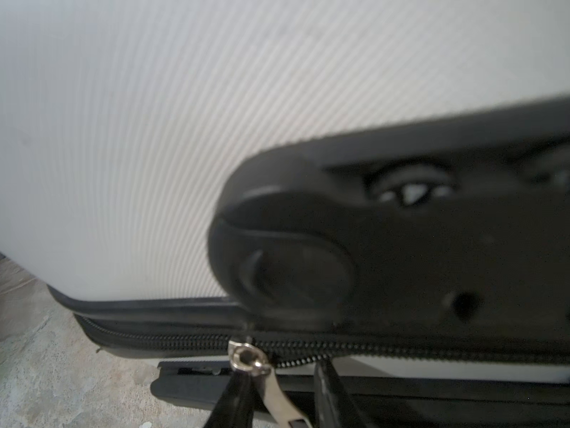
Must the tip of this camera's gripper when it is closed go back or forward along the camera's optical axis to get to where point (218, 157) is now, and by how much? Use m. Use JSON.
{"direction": "back", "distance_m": 0.043}

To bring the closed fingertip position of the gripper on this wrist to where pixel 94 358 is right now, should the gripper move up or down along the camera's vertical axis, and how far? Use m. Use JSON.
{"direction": "down", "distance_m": 0.069}

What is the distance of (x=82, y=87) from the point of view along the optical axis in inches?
1.68

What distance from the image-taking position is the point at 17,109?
0.150 feet

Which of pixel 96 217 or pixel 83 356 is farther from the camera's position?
pixel 83 356

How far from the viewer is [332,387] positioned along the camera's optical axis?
0.225ft

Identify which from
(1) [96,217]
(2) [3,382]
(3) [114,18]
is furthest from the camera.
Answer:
(2) [3,382]

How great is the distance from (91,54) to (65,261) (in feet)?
0.216

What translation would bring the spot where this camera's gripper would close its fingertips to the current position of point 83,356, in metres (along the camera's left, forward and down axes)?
(0.189, 0.125, 0.070)

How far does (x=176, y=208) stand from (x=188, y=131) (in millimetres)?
17

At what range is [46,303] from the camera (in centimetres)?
28.1

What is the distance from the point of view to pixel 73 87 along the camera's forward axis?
0.043 meters

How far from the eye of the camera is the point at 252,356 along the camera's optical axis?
0.077 metres

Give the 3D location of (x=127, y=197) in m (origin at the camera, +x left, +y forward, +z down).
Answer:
(0.035, 0.053, -0.003)

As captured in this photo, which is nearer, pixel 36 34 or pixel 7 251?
pixel 36 34

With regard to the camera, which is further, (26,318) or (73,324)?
(26,318)

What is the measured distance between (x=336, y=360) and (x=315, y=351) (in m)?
0.016

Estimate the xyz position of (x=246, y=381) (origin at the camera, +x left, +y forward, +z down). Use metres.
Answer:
(0.012, 0.072, 0.049)

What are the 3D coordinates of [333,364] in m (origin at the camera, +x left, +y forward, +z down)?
(-0.017, 0.083, 0.051)

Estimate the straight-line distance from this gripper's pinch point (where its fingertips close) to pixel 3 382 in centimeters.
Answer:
31.3

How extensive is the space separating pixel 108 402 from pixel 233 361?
0.186 meters

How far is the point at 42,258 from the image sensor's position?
7.6cm

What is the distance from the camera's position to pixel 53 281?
0.086 metres

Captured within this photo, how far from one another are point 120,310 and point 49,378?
22.7 cm

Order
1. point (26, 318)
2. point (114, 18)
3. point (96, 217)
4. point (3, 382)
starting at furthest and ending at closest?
1. point (26, 318)
2. point (3, 382)
3. point (96, 217)
4. point (114, 18)

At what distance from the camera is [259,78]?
0.041m
